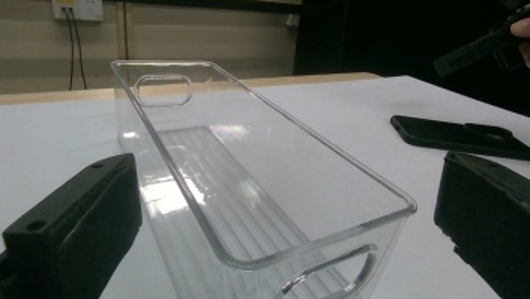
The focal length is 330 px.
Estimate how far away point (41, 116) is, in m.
0.348
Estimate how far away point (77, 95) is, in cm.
45.8
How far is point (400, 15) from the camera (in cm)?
128.1
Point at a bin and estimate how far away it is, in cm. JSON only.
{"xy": [237, 191], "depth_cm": 26.7}
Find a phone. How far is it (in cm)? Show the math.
Position in the image: (463, 137)
Endpoints: (394, 128), (526, 145)
Apparent size = sqrt((526 - 394)^2 + (145 - 128)^2) = 133 px
True size ≈ 17.1 cm
Depth = focal length * true size / apparent size = 330 * 17.1 / 133 = 42.4 cm
